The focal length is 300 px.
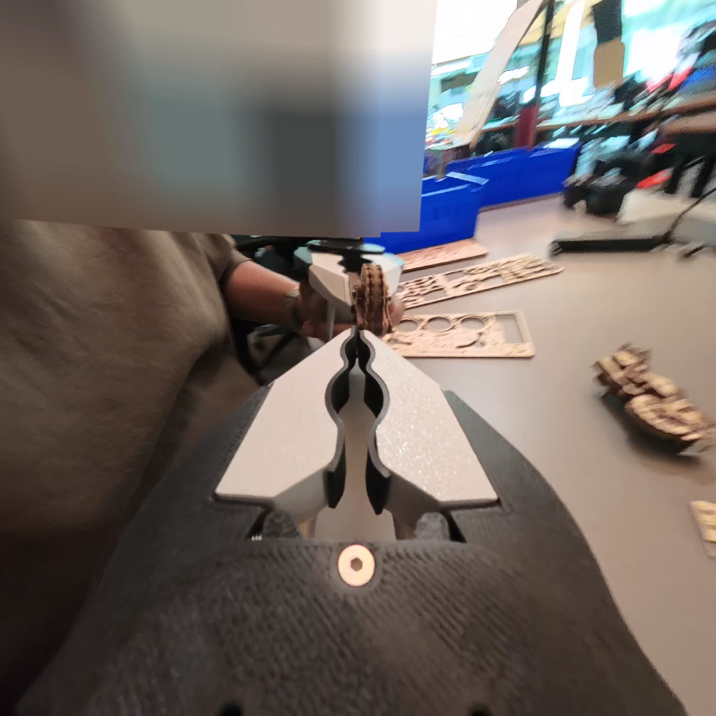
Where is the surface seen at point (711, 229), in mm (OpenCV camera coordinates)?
(565, -205, 480)

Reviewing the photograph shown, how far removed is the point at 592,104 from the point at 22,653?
12.153 ft

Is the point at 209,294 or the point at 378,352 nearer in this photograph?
the point at 378,352

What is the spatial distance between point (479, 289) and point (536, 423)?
253 millimetres

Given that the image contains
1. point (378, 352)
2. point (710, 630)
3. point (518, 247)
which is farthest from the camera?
point (518, 247)

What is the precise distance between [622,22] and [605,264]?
8.455ft

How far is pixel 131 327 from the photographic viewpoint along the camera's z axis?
0.695 feet

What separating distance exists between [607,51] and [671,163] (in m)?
0.891

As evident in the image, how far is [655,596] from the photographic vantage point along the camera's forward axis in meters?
0.154

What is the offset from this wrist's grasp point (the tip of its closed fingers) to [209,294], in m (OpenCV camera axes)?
(-0.157, -0.052, 0.165)

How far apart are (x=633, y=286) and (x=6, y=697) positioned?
622mm

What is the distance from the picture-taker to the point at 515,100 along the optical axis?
412.7cm

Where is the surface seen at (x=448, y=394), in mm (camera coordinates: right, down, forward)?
(28, 11, 93)

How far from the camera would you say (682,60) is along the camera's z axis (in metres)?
1.444

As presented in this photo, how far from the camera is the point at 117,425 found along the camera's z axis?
0.609ft

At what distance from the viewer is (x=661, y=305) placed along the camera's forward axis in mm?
346

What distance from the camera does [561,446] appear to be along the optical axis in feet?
0.750

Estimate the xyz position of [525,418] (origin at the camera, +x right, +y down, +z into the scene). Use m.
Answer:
(0.142, 0.051, 0.255)

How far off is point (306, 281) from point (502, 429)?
211 millimetres

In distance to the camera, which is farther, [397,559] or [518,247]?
[518,247]

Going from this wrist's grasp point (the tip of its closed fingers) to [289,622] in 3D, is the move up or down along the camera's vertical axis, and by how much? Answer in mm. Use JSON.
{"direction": "down", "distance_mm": 53}

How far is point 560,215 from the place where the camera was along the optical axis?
26.34 inches

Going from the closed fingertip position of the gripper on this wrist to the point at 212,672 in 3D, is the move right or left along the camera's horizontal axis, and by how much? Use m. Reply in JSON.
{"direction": "left", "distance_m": 0.019}

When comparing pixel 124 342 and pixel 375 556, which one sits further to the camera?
pixel 124 342

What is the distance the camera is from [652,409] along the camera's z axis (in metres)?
0.214

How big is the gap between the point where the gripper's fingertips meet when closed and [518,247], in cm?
54.2

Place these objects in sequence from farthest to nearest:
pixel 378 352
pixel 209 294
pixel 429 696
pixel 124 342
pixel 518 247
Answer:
pixel 518 247 > pixel 209 294 > pixel 124 342 > pixel 378 352 > pixel 429 696
